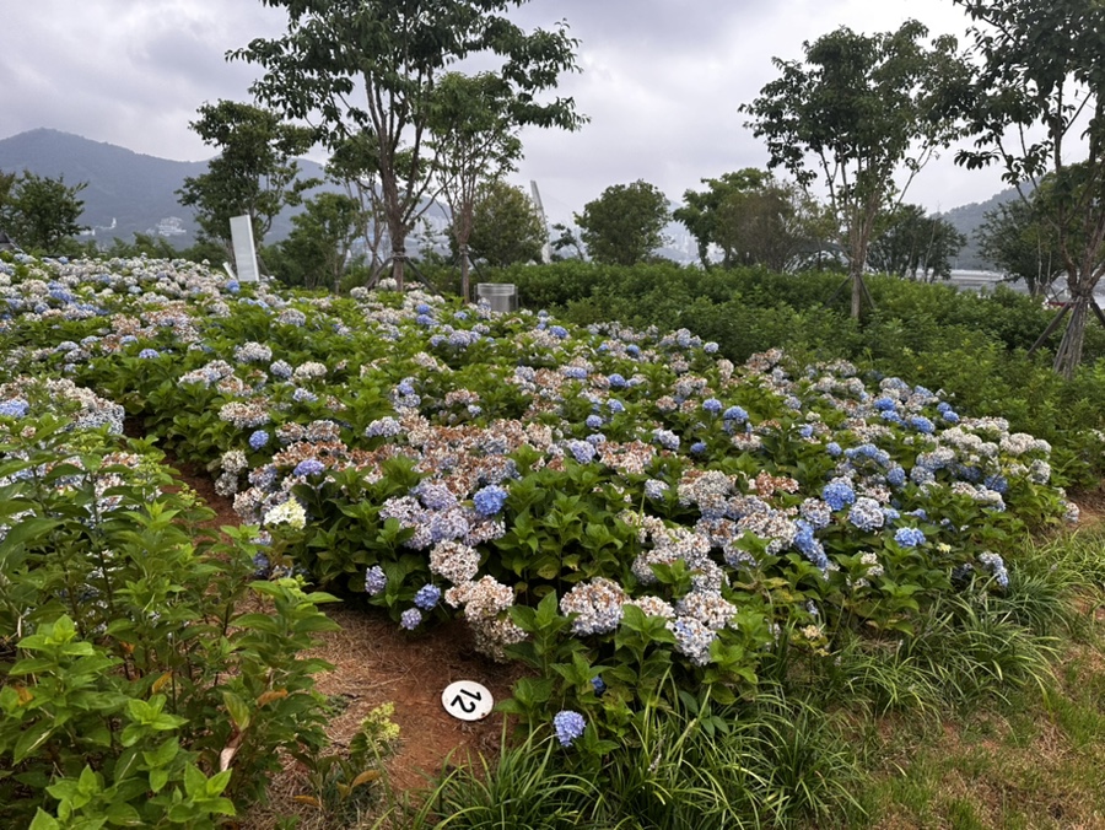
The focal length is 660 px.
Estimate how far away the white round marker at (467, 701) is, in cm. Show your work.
Edge pixels: (441, 701), (494, 701)
Physical size across the view ~ 16.4 cm
Size in the image = 494 - 441 = 53 px
Depth = focal length * physical size / size in the image = 660 * 16.4 / 53 = 204.2 cm
